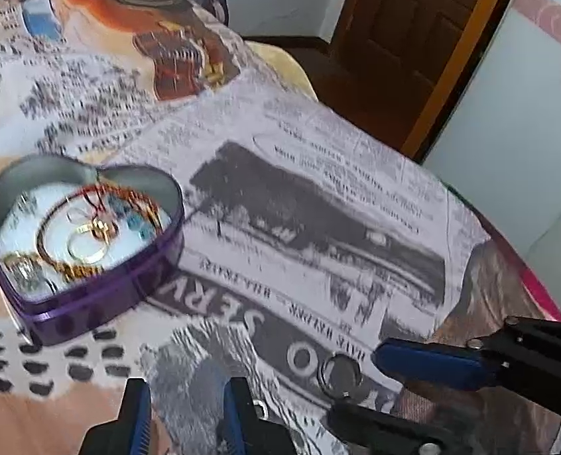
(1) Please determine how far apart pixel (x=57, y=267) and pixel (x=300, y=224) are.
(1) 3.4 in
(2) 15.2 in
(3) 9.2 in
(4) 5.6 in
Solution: 4
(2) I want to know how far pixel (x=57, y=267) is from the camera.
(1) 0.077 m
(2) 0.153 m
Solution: 2
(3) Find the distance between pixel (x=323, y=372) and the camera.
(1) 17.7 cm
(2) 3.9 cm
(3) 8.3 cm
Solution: 1
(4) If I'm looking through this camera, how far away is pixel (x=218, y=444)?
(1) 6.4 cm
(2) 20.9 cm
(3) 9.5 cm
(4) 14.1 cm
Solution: 4
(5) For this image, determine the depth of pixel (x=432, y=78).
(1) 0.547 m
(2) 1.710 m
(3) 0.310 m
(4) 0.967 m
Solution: 2
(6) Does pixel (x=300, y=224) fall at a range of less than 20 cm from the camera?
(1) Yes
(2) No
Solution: 2
